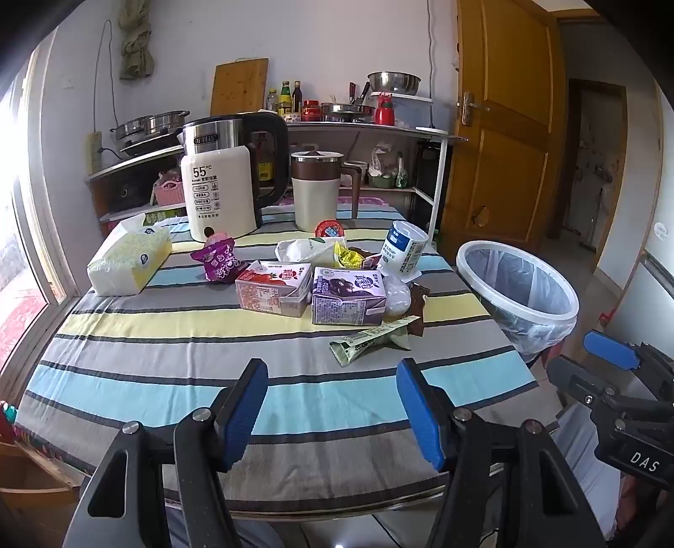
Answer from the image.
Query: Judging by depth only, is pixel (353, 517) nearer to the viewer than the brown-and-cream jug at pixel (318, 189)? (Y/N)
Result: Y
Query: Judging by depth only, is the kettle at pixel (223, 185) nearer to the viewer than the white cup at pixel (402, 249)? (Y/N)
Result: N
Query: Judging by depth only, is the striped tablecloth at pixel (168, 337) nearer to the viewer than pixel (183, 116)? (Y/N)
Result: Y
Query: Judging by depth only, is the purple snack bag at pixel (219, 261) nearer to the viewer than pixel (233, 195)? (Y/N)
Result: Y
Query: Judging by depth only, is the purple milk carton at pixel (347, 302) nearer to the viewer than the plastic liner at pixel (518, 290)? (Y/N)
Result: Y
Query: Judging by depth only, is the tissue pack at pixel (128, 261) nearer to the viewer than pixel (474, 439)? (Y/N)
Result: N
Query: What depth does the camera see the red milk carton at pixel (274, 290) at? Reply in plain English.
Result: Approximately 25.1 centimeters.
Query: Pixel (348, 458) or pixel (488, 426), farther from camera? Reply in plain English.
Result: Pixel (348, 458) is further away.
